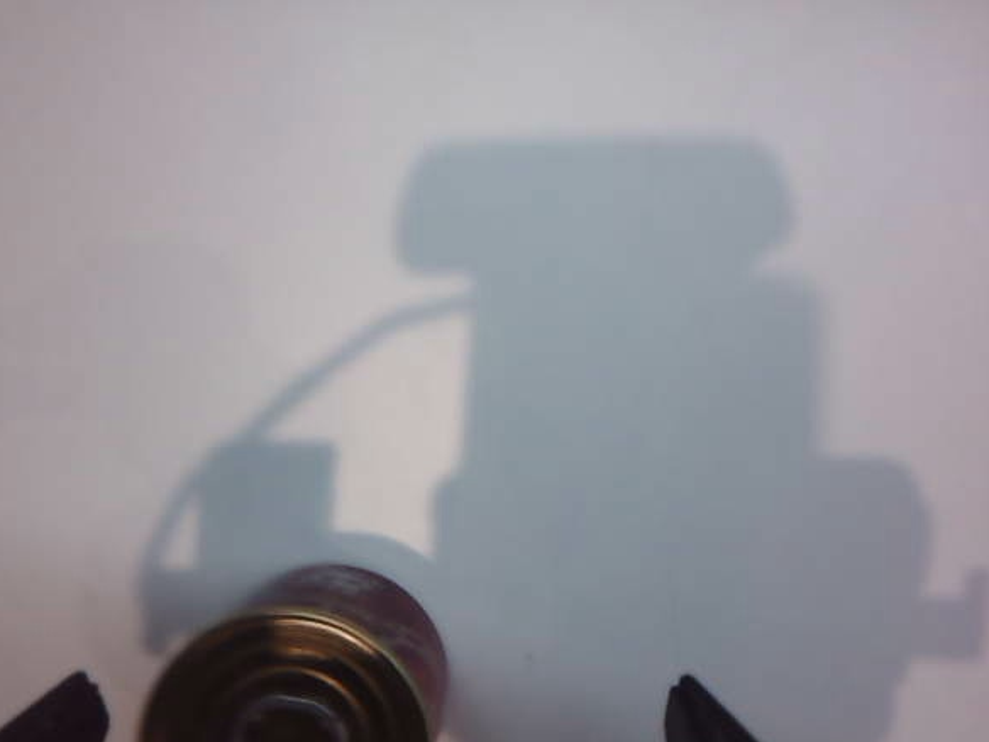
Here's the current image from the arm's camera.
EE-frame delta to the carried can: left 2.0 centimeters, then down 3.6 centimeters, then forward 2.7 centimeters
